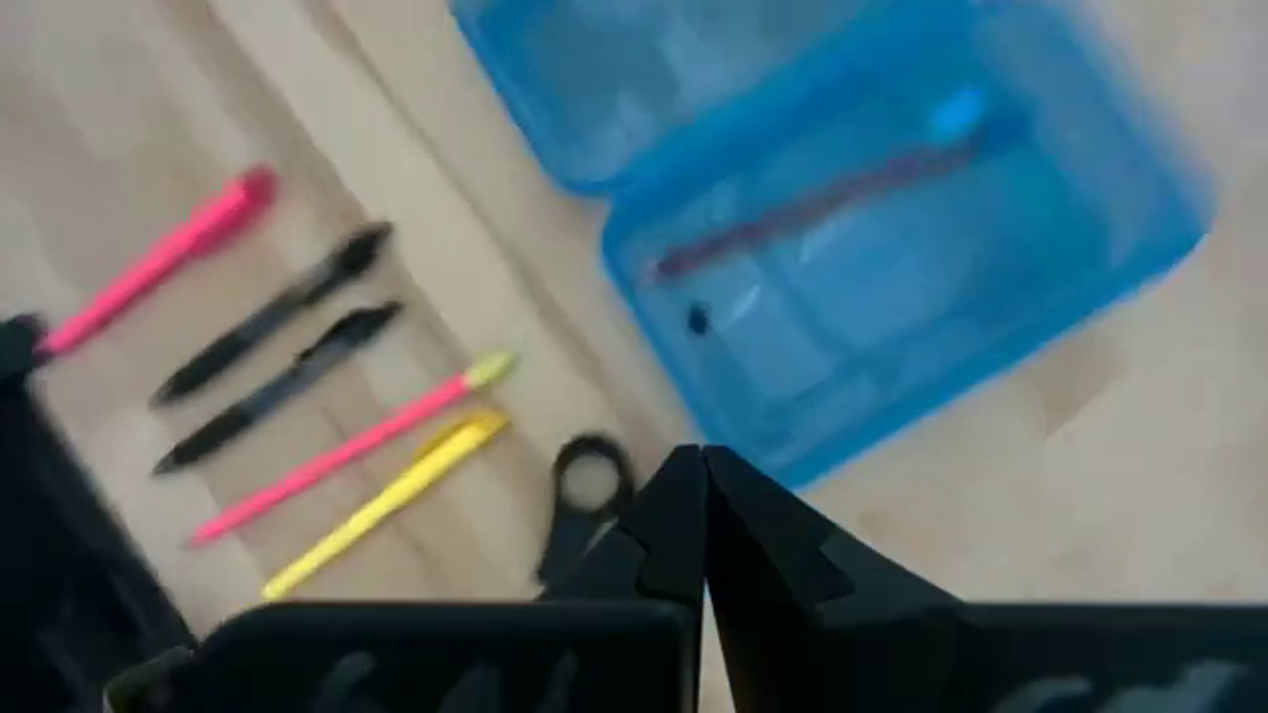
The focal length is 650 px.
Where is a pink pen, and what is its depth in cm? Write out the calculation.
Pixel: (244, 199)
Endpoints: (56, 355), (272, 175)
Span in pixels = √((272 − 56)² + (355 − 175)²) = 281 px
Physical span ≈ 12.9 cm
Distance = focal length × physical span ÷ span in pixels = 650 × 12.9 ÷ 281 = 29.8 cm
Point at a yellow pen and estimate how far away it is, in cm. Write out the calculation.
Pixel: (468, 434)
Endpoints: (262, 591), (496, 411)
Span in pixels = √((496 − 262)² + (591 − 411)²) = 295 px
Physical span ≈ 12.9 cm
Distance = focal length × physical span ÷ span in pixels = 650 × 12.9 ÷ 295 = 28.4 cm
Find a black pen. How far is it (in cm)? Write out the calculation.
Pixel: (363, 323)
Endpoints: (164, 473), (392, 301)
Span in pixels = √((392 − 164)² + (473 − 301)²) = 286 px
Physical span ≈ 12.9 cm
Distance = focal length × physical span ÷ span in pixels = 650 × 12.9 ÷ 286 = 29.3 cm
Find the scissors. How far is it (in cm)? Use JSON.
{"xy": [579, 521], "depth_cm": 28.1}
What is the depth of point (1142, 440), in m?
0.28
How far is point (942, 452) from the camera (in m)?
0.28
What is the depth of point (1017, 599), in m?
0.28
